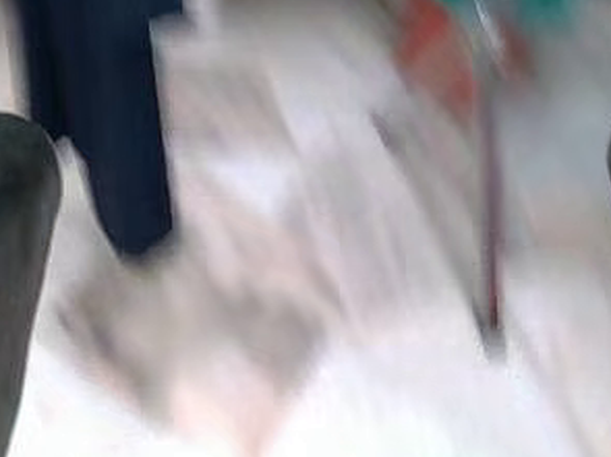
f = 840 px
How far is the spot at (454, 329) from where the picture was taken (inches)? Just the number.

42.0

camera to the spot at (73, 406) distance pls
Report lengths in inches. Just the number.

36.4

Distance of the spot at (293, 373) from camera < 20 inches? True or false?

false

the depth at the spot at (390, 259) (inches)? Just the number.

44.8

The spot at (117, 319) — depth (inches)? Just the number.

39.9

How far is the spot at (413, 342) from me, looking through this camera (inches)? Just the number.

41.1

